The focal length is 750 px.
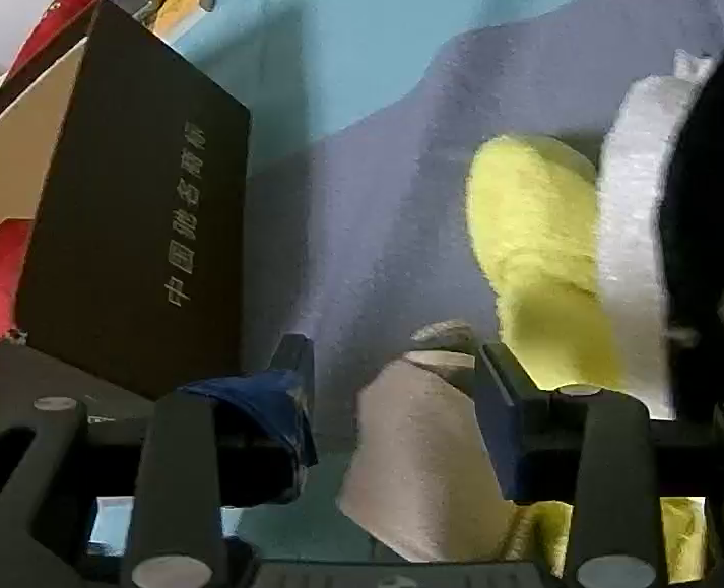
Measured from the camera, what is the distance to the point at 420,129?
1.008 feet

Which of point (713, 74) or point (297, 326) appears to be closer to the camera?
point (713, 74)

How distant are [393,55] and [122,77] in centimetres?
13.0

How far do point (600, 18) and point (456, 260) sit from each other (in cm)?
10.9

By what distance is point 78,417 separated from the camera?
0.279 feet

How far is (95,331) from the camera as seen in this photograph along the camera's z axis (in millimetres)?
273

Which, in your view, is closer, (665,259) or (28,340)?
(665,259)

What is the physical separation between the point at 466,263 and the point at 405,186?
51 mm

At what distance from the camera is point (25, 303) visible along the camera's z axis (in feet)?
0.82

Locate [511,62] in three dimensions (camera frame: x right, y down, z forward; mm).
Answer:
(60, -92, 291)

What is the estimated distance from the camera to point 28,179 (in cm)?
46.3

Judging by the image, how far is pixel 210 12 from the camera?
1.647 feet

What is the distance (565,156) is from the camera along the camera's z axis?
0.21m

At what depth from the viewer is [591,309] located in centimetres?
18.6

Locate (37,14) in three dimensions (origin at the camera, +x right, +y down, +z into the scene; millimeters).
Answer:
(-395, -318, 802)

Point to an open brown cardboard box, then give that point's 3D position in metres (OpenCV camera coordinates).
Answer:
(137,220), at (-0.096, -0.029, 0.312)

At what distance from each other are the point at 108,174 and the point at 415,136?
0.431 ft

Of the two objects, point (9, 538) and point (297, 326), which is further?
point (297, 326)

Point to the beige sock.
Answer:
(419,463)
